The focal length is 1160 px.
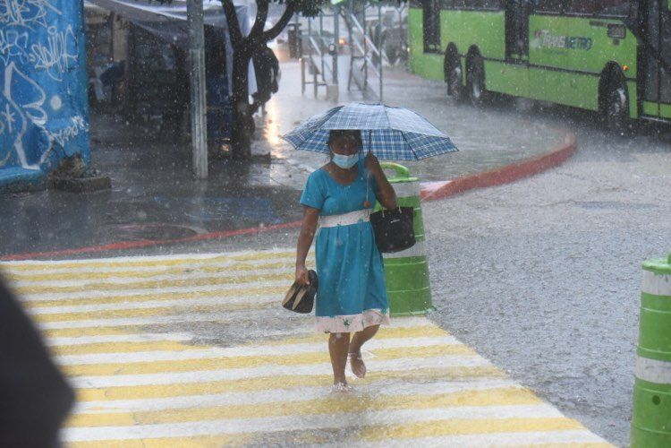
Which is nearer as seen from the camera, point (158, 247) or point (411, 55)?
point (158, 247)

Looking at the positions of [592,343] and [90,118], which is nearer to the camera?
[592,343]

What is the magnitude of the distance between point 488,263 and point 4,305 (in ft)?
27.1

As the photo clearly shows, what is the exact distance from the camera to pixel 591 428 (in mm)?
5422

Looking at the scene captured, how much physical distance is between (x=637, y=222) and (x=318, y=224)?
6140 mm

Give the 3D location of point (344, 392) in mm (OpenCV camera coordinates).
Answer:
(49, 871, 5996)

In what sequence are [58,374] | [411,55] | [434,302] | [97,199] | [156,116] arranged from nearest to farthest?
[58,374]
[434,302]
[97,199]
[156,116]
[411,55]

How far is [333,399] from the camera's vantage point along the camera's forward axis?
5.93 m

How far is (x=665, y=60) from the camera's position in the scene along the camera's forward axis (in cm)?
1764

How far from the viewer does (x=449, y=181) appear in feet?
46.3

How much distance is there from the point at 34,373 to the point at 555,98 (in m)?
21.5

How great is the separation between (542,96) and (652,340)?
1879 cm

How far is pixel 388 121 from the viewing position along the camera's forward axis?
5.96 meters

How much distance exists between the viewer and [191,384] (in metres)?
6.28

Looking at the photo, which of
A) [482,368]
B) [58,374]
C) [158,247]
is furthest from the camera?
[158,247]

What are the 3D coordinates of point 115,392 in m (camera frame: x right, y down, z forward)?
(-1.16, 0.89, 6.14)

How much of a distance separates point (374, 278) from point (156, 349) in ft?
6.01

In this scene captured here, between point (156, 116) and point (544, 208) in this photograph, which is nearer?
point (544, 208)

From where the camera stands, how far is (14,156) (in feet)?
45.5

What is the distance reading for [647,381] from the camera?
467cm

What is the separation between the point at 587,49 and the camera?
20.6 meters

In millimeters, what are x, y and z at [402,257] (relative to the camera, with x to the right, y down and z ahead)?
(435, 219, 7574)

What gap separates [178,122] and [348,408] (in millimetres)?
14706
